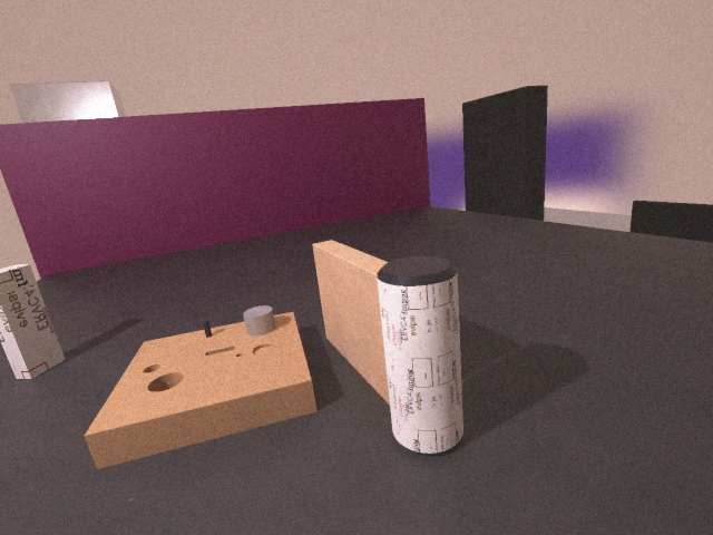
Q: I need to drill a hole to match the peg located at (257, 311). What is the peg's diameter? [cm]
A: roughly 3.2 centimetres
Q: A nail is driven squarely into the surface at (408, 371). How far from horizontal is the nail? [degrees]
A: roughly 0°
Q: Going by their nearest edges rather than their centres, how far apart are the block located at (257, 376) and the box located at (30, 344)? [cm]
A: roughly 13.8 centimetres
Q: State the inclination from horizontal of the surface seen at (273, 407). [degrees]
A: roughly 90°
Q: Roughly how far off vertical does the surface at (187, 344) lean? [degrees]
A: roughly 90°
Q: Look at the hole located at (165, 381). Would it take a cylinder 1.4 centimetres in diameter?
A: yes
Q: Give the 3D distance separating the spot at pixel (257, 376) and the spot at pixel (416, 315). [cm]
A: roughly 17.3 centimetres
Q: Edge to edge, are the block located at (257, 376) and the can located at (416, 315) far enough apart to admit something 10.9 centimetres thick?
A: no
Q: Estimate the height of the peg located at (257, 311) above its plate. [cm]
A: roughly 2.3 centimetres
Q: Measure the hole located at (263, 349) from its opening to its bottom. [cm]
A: roughly 0.3 centimetres
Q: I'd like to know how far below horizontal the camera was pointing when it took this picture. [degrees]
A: roughly 16°
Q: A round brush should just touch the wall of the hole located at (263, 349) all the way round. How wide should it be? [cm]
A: roughly 2.3 centimetres
